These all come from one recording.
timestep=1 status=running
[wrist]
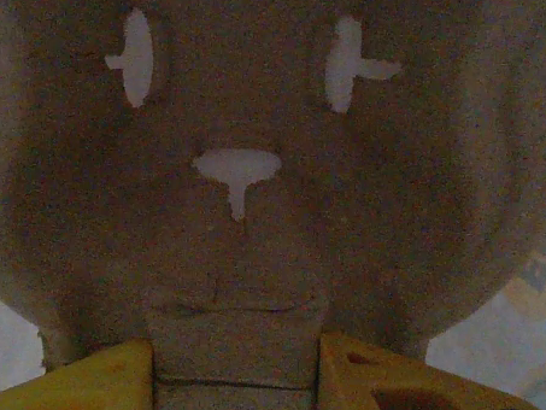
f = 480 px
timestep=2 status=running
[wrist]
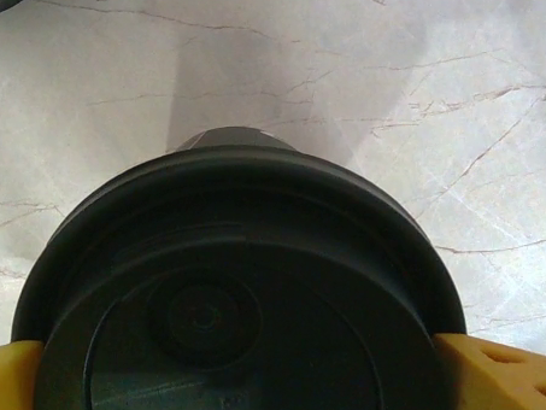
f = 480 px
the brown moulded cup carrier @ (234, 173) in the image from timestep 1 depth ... 11.8 centimeters
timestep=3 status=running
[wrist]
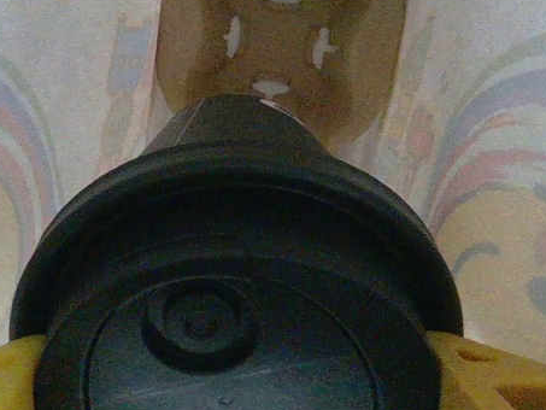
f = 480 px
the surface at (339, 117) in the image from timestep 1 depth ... 11.7 centimeters
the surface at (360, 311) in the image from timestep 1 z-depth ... 9.5 centimeters
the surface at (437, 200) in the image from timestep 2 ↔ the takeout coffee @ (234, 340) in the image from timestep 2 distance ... 14.6 centimeters
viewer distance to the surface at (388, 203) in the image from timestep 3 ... 8.0 centimeters
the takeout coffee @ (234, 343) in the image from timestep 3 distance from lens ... 7.6 centimeters
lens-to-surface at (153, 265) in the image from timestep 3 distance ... 6.6 centimeters
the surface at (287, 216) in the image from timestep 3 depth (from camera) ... 7.5 centimeters
